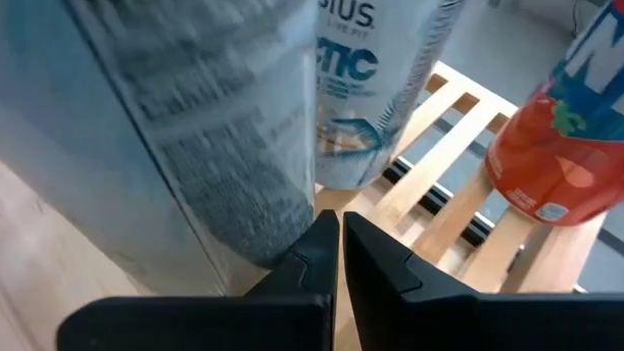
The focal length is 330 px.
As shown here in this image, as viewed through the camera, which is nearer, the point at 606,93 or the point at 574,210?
the point at 606,93

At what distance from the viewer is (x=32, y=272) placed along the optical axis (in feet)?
0.974

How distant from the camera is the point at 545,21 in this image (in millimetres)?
2297

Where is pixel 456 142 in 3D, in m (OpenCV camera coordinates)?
(0.092, -0.021, 0.210)

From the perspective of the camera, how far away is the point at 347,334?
0.142 m

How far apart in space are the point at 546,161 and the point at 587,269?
151.6cm

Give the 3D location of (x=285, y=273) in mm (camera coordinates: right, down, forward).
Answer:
(-5, 19, 66)

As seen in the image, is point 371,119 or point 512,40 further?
point 512,40

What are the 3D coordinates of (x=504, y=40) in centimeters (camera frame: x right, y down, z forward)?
(124.7, -87.8, 211.6)

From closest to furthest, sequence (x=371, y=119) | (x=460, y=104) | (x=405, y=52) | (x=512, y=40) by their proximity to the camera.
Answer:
(x=405, y=52) < (x=371, y=119) < (x=460, y=104) < (x=512, y=40)

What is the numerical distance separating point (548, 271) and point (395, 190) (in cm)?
8.6

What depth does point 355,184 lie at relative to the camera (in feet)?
0.559

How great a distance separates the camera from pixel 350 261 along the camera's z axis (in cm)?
9.2

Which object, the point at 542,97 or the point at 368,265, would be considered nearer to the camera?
the point at 368,265

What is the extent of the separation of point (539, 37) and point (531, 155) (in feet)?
8.642

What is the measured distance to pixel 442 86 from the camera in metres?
0.243

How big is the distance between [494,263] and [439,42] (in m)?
0.115

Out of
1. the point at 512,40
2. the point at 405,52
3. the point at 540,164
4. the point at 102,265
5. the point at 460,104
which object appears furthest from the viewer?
the point at 512,40

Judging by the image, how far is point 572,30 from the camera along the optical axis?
225.7 centimetres

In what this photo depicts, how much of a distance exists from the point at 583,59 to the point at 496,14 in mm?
2704

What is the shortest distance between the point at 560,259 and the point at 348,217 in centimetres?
14.2

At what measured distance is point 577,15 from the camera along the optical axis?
220.8 centimetres

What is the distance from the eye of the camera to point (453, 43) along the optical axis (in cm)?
205.1
